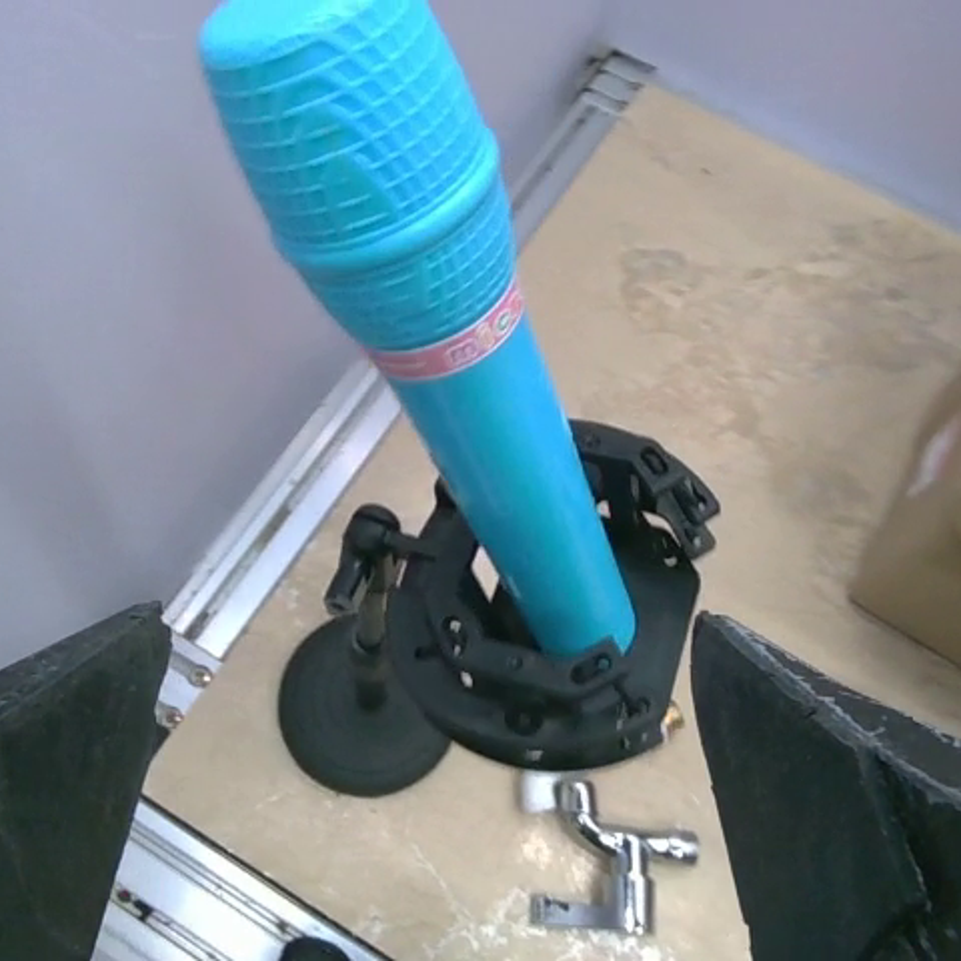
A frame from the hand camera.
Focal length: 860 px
How big is the gap between the gripper tips and the blue microphone? I need it in cm. Return JSON.
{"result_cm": 8.1}

